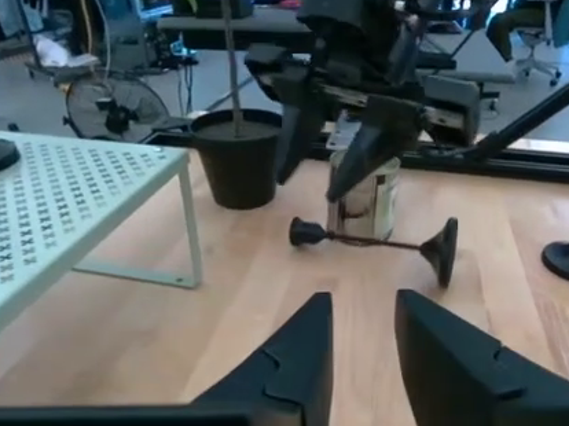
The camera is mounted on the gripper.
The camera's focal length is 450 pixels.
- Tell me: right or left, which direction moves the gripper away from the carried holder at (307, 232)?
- right
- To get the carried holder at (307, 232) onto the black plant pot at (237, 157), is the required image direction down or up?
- up
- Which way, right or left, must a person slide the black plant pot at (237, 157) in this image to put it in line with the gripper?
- right
